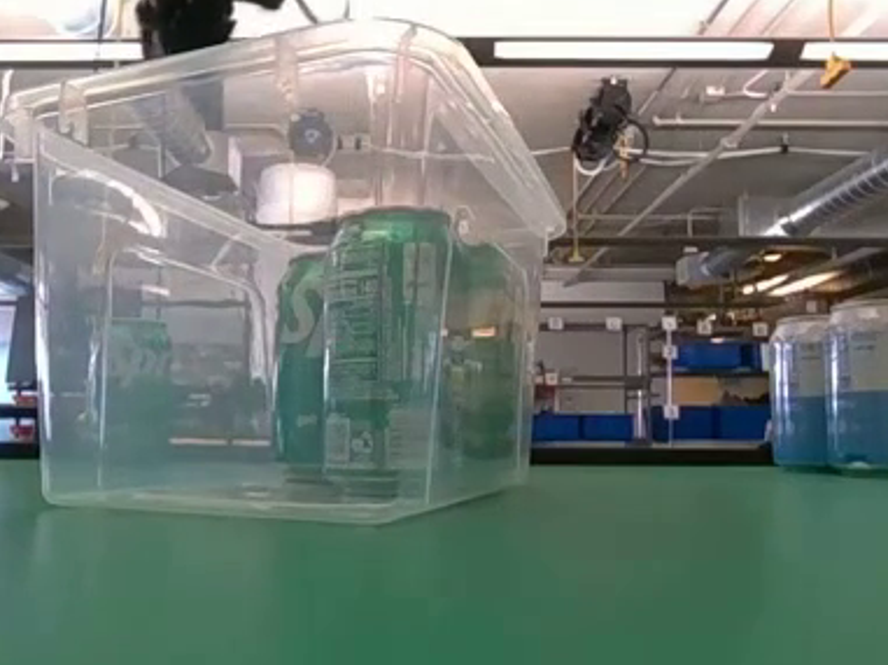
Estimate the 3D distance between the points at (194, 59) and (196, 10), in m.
0.04
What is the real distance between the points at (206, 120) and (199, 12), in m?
0.07
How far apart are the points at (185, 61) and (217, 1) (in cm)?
4.8
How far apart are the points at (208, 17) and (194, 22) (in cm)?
1.1
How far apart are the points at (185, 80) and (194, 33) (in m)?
0.04
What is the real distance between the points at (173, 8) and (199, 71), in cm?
4.4
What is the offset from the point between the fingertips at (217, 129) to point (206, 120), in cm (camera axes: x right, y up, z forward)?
-0.6, 0.4, -1.0
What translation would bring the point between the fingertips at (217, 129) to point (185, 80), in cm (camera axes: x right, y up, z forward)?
-1.8, 2.8, -2.8
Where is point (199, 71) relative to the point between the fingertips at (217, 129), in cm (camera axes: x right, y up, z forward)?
-0.8, 3.6, -2.4
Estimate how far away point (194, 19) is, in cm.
53.3
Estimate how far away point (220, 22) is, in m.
0.54
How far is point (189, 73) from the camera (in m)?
0.55
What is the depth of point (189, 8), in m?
0.53
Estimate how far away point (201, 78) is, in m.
0.56
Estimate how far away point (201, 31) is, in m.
0.54
